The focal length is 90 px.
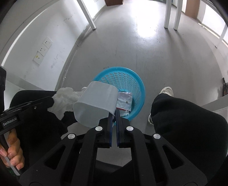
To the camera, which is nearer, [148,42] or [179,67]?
[179,67]

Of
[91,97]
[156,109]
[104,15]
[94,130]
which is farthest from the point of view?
[104,15]

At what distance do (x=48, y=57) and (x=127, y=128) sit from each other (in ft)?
2.803

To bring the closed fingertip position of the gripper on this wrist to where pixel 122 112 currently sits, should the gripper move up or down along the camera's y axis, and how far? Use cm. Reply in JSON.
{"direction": "down", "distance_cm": 9.5}

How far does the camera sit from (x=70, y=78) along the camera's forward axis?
0.803 metres

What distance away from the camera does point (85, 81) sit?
0.744 meters

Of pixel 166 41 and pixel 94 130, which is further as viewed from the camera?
pixel 166 41

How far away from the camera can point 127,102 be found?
55.0cm

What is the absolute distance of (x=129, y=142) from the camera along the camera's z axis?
0.065 metres

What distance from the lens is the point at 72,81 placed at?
784 millimetres

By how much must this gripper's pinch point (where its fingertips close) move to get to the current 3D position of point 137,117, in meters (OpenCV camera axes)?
(0.161, 0.141, 0.425)

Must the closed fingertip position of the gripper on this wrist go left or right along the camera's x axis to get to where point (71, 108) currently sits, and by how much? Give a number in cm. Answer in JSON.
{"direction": "left", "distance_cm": 7.8}

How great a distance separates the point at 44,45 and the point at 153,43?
1.024m

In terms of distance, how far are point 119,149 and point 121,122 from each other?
55.2 cm

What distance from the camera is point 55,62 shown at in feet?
2.234

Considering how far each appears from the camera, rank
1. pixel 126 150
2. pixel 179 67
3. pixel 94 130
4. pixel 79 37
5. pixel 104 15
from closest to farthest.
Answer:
pixel 94 130 < pixel 126 150 < pixel 179 67 < pixel 79 37 < pixel 104 15

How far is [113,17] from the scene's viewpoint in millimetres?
1087

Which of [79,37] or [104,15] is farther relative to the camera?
[104,15]

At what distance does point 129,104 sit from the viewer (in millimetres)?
554

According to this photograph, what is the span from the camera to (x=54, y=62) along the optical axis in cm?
67.3

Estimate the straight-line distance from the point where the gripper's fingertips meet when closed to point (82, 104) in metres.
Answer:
0.050

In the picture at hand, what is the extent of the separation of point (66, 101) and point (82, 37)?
3.875 ft

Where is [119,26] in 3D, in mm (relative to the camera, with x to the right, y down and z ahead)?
(80, -865, 938)

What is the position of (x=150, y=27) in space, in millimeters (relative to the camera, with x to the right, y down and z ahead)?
(469, -804, 823)

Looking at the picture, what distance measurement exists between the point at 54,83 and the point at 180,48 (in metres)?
1.335

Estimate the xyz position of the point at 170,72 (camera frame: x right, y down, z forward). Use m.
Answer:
(0.470, -0.156, 0.597)

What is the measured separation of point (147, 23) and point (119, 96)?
108.1 centimetres
